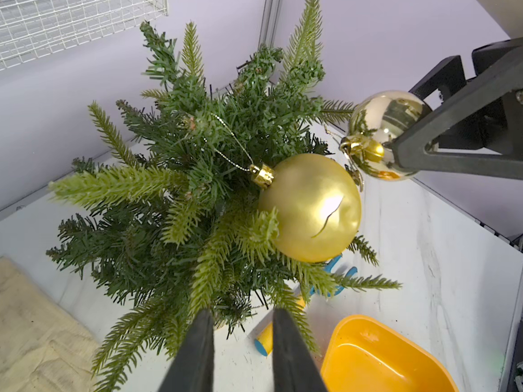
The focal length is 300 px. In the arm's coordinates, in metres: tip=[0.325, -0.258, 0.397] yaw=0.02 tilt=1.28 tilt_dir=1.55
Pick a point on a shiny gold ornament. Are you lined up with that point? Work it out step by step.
Shiny gold ornament: at (313, 194)
Going straight down, the gripper lands: below the image
Error right in the image: about 0.035 m
Error up in the image: about 0.065 m
Image right, in the arm's axes = (cos(yaw), sin(yaw)) = (cos(0.02), sin(0.02)) = (1.000, 0.020)
Image up, in the arm's axes = (-sin(yaw), cos(yaw)) = (-0.020, 1.000)
Move = error right * image right + error up * image up = 0.035 * (1.000, 0.020) + 0.065 * (-0.020, 1.000) = (0.034, 0.066) m
New position = tip + move = (0.325, -0.258) + (0.034, 0.066) = (0.359, -0.192) m
Length of the move = sqrt(0.034^2 + 0.066^2) = 0.074 m
Lined up (within 0.02 m)? 0.074 >= 0.02, so no
